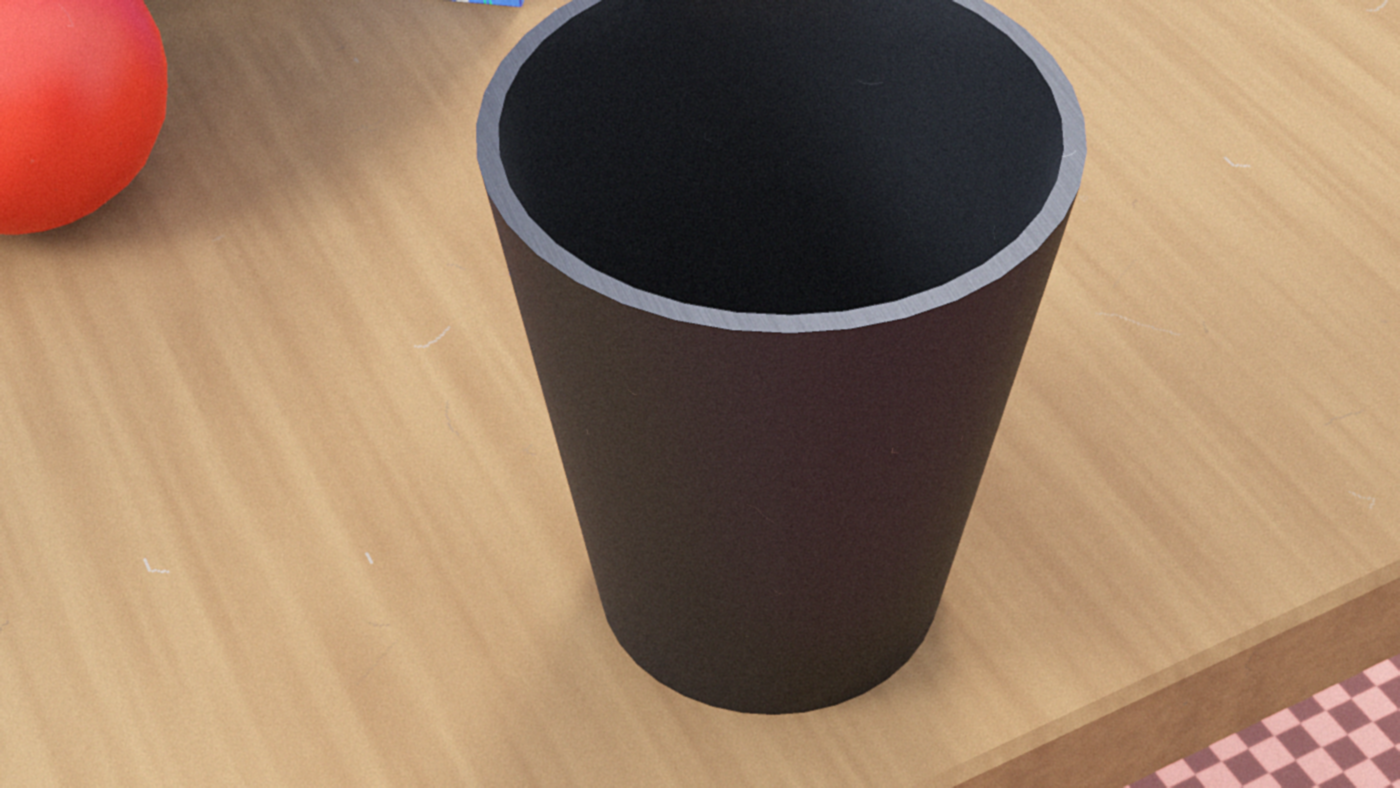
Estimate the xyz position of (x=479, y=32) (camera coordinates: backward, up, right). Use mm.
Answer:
(-448, 79, -48)

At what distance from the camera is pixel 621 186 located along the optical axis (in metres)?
0.311

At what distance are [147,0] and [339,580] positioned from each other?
7.06 inches

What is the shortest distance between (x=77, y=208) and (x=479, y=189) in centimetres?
7.8

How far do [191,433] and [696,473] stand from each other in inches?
5.12

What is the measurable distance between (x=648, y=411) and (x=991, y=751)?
91mm

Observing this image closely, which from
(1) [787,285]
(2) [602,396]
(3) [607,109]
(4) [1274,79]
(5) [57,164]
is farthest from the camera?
(4) [1274,79]

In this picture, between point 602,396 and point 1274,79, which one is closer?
point 602,396

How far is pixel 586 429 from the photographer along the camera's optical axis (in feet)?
0.914

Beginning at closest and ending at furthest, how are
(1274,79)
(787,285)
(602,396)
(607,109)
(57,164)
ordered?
1. (602,396)
2. (607,109)
3. (787,285)
4. (57,164)
5. (1274,79)

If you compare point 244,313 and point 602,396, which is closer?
point 602,396

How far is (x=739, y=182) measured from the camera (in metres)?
0.321

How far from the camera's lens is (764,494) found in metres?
0.271

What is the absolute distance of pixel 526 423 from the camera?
365mm

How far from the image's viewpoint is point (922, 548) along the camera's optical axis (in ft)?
0.969

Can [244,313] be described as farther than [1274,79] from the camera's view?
No

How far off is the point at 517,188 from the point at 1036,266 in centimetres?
7.3

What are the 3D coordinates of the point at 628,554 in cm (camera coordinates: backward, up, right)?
(-29.8, -2.3, -1.0)

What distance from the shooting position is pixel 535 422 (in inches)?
14.37

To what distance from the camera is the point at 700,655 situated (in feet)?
1.015

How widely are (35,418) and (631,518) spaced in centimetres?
13.6

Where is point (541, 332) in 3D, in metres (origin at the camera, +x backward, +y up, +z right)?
(-0.271, 0.008, -0.021)

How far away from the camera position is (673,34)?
0.302 meters
